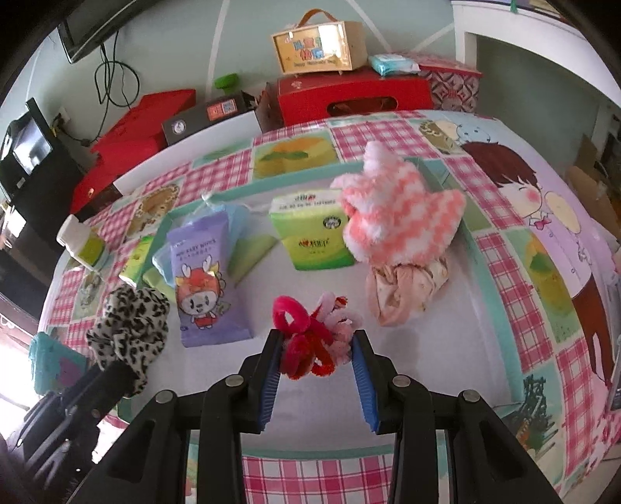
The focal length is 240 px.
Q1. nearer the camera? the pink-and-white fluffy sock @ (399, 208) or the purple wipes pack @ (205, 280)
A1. The pink-and-white fluffy sock.

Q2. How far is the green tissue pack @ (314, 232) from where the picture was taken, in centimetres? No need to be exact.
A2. Roughly 15 centimetres.

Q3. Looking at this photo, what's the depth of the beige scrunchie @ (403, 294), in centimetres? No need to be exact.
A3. Roughly 13 centimetres.

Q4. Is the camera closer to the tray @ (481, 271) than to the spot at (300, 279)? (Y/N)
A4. Y.

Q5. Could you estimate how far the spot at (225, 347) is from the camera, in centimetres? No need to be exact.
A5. Roughly 17 centimetres.

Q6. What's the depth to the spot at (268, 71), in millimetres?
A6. Roughly 493 millimetres.

